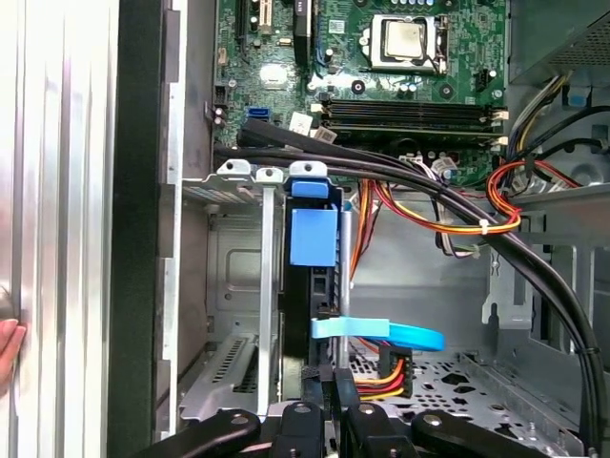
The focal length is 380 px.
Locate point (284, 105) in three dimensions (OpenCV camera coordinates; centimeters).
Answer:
(-1.7, -10.7, 31.4)

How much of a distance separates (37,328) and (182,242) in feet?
0.617

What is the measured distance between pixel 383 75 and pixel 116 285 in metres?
0.265

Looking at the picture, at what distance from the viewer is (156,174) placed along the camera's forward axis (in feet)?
0.512

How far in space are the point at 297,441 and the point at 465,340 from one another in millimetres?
283

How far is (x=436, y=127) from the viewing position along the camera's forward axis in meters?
0.312

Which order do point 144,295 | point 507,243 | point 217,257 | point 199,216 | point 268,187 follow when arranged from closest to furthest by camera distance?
point 144,295
point 268,187
point 507,243
point 199,216
point 217,257

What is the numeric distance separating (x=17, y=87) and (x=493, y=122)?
41.1 cm

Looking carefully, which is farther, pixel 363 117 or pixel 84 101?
pixel 84 101

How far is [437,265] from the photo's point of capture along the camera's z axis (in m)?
0.333

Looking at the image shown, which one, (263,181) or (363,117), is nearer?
(263,181)

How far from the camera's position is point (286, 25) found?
12.39 inches

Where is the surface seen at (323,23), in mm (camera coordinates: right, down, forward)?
(15, -177, 316)

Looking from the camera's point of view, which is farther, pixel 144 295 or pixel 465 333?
pixel 465 333

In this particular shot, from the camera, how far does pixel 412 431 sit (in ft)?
0.336

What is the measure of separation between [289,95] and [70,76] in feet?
0.644

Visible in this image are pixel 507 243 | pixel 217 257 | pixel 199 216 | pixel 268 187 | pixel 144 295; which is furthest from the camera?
pixel 217 257

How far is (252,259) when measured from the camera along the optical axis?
326 millimetres

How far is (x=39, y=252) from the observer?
0.328 metres

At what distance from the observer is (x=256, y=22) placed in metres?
0.310

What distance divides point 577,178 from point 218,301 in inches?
13.04

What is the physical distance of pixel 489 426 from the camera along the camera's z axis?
21.3 centimetres

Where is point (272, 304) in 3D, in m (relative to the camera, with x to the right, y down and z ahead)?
(-0.016, 0.033, 0.178)
